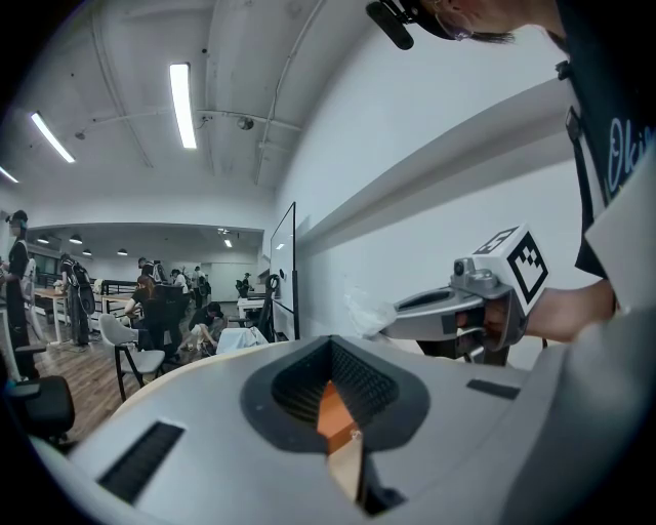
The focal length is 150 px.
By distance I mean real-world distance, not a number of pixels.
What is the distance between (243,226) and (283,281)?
206.2 cm

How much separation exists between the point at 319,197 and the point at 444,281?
38.80 inches

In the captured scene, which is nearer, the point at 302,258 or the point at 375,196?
the point at 375,196

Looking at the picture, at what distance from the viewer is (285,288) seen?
1.361m

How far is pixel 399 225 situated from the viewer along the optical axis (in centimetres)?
69.1

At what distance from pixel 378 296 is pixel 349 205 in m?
0.539

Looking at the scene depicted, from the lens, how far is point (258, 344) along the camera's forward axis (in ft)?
4.025

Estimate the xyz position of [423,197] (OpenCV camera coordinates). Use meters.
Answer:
(0.411, -0.282, 0.572)

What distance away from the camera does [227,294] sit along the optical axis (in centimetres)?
425.9

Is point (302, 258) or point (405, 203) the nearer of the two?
point (405, 203)

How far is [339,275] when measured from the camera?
3.721 ft

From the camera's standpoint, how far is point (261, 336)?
130.7 cm

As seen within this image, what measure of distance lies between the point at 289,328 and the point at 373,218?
2.117 meters

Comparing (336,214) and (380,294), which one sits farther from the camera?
(336,214)

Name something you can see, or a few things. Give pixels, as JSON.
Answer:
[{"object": "orange box", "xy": [334, 413]}]

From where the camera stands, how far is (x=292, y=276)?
111.7 centimetres

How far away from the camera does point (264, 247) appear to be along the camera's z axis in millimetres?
2928

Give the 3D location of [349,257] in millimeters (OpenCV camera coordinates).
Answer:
(144, -36, 1044)
